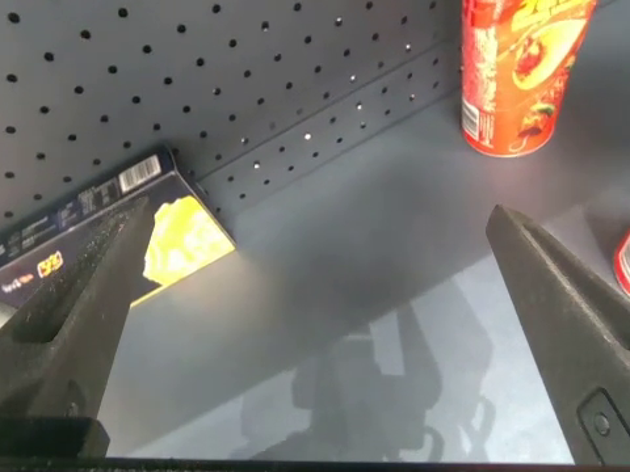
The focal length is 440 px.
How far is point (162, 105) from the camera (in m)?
0.305
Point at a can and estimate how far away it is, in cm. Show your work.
Pixel: (524, 34)
Endpoints: (463, 77), (568, 78)
Size in the image = sqrt((568 - 463)**2 + (78 - 77)**2) = 105 px
Actual size ~ 6.8 cm
Depth = focal length * actual size / size in the image = 440 * 6.8 / 105 = 28.5 cm
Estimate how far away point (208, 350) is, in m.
0.337
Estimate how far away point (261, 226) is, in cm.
38.8
